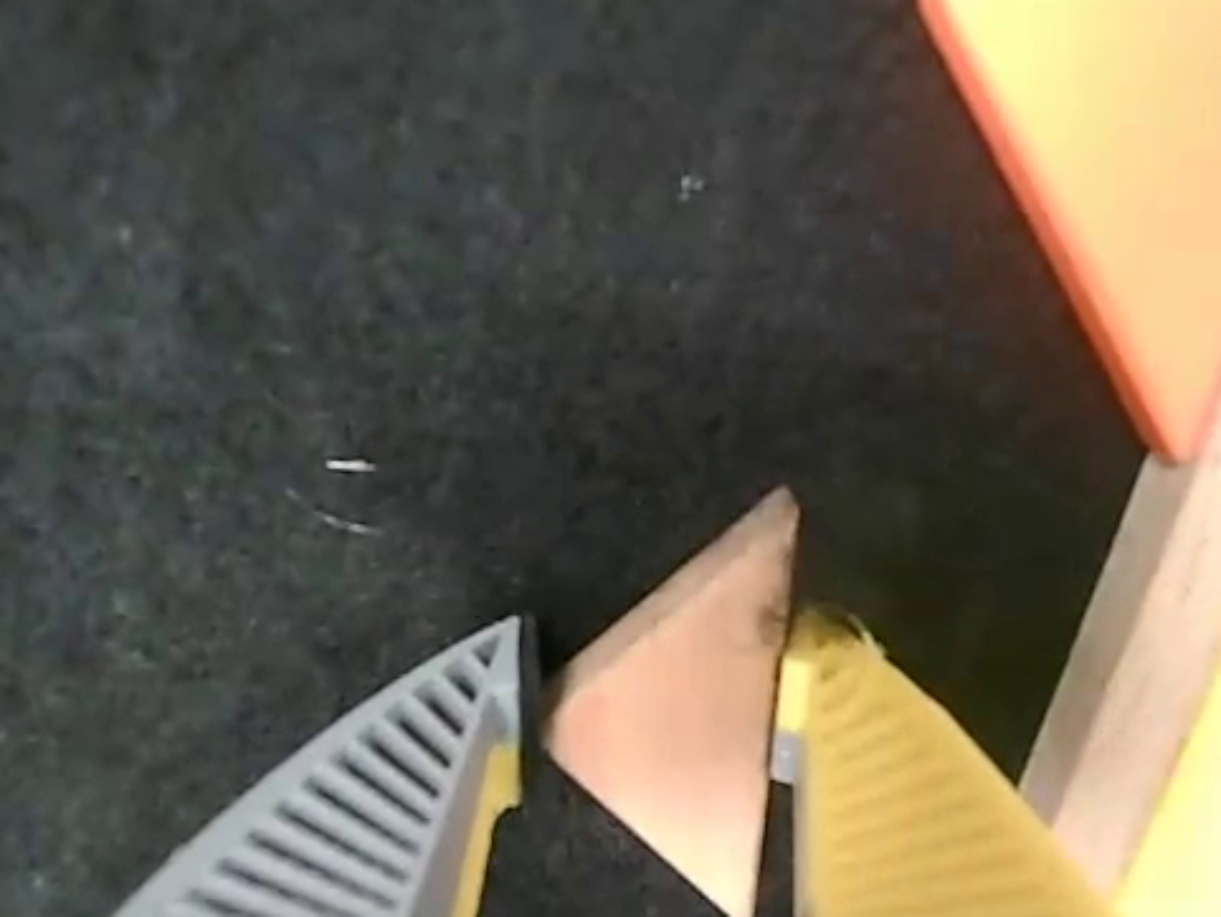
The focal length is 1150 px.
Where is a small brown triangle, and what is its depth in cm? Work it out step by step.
Pixel: (692, 725)
Edges: (561, 684), (770, 709)
Size in the image = √((770 - 561)² + (709 - 684)²) = 210 px
Real size ≈ 2.1 cm
Distance = focal length × real size / size in the image = 1150 × 2.1 / 210 = 11.5 cm
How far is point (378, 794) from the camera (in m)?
0.098
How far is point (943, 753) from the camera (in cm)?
10.2
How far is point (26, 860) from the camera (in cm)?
12.5
